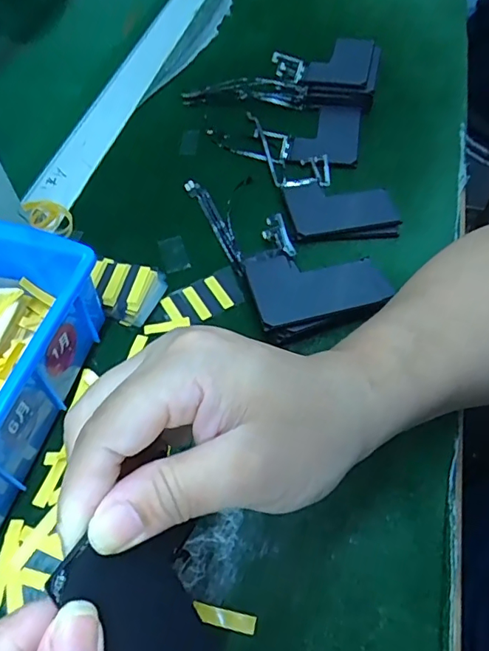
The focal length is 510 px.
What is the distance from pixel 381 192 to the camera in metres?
0.39

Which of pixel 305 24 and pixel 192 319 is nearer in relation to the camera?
pixel 192 319

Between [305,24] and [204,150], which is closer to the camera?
[204,150]

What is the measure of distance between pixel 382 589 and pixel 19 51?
71.07 inches

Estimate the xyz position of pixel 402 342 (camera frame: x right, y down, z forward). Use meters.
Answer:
(0.065, 0.007, 0.206)

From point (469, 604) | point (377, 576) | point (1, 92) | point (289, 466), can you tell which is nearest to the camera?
point (289, 466)

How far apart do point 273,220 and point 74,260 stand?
139mm

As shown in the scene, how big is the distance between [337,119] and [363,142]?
4.3 centimetres

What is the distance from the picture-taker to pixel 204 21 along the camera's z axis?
57.1cm

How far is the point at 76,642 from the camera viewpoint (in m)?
0.14

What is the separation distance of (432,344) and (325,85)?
32.3 cm

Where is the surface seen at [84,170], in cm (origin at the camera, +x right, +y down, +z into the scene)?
(-13.5, -13.1, 42.6)

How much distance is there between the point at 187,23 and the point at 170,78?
10.9 cm

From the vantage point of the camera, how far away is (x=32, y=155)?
1926 mm

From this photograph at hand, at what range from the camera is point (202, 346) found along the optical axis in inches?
6.44

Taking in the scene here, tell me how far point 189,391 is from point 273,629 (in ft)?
0.46

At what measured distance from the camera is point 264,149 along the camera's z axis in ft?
1.38

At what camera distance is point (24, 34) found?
150.8 centimetres

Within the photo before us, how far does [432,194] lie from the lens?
394 millimetres

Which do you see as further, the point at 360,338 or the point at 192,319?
the point at 192,319

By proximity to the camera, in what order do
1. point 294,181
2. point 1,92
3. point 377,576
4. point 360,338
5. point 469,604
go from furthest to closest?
point 1,92, point 294,181, point 469,604, point 377,576, point 360,338

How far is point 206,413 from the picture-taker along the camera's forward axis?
0.16 m

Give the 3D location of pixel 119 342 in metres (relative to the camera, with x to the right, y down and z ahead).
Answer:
(-0.080, 0.011, 0.324)
